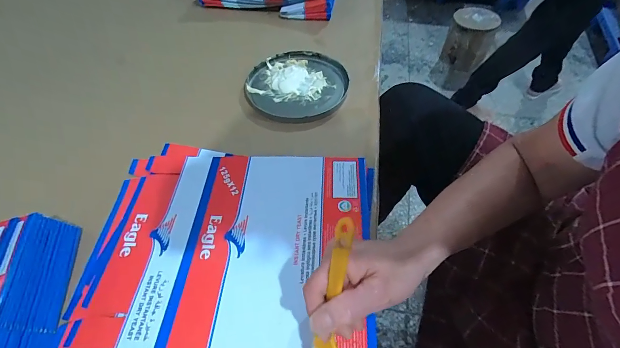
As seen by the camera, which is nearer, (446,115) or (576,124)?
(576,124)

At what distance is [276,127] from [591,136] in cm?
36.0

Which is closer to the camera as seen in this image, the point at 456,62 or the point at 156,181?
the point at 156,181

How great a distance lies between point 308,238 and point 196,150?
20.8cm

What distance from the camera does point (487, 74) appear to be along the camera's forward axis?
1337mm

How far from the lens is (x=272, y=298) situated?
1.038 ft

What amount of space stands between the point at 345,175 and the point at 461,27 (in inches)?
66.52

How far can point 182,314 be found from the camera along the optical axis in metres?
0.311

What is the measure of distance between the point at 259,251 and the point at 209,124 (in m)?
0.653

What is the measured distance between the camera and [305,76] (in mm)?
539

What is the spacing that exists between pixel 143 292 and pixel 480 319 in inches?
14.66

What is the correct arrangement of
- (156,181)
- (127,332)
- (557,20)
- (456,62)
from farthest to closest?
(456,62) > (557,20) > (156,181) > (127,332)

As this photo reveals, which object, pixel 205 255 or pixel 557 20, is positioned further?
pixel 557 20

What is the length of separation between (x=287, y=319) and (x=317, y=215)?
0.114m

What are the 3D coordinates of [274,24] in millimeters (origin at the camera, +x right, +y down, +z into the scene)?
(-72, -300, 639)

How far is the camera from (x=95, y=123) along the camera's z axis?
3.016 feet

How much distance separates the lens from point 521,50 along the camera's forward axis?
127.8 cm

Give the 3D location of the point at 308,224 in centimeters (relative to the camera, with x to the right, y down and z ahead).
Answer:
(-0.2, 5.8, 36.1)

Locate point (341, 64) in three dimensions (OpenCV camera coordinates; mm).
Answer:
(55, -192, 559)

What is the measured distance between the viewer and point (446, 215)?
299mm

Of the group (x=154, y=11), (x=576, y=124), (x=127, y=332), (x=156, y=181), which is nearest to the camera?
(x=576, y=124)

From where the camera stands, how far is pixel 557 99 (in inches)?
61.96

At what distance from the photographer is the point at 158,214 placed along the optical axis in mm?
384
